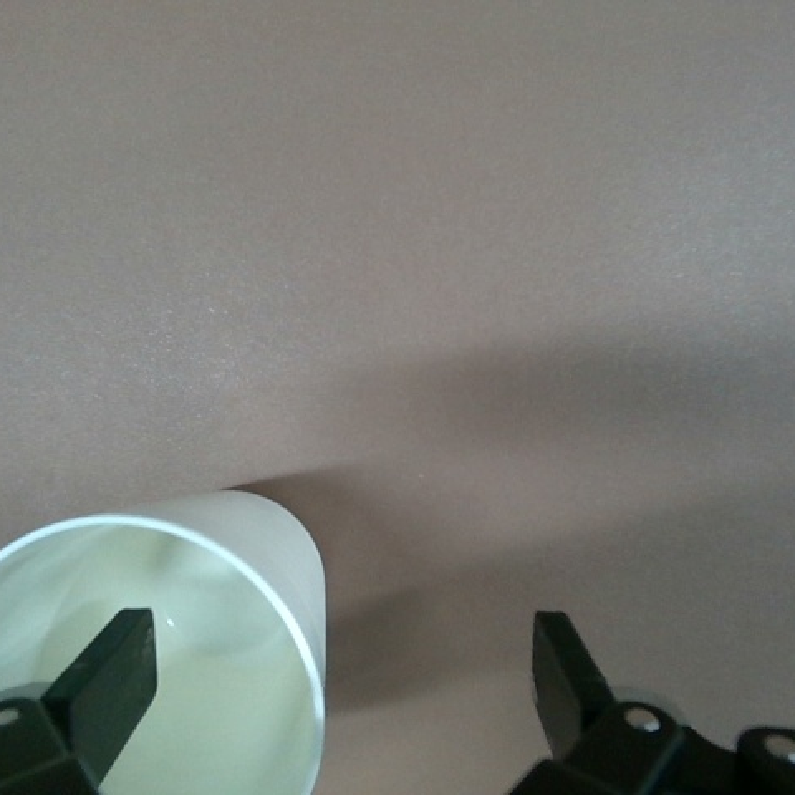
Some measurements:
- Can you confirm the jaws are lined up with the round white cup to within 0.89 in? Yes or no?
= no
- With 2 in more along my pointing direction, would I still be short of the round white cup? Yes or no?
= no
